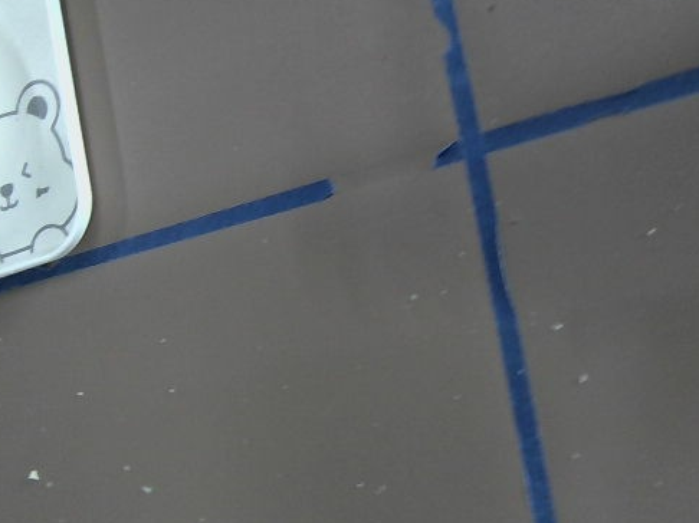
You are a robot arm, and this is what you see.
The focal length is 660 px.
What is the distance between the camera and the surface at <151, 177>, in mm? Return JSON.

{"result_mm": 385}

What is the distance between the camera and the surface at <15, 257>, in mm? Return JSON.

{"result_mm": 417}

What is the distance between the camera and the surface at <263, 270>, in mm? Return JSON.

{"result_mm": 354}

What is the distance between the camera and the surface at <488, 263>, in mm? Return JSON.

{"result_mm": 307}

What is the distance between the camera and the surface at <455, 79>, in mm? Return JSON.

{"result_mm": 314}

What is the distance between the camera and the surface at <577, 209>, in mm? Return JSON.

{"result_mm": 291}

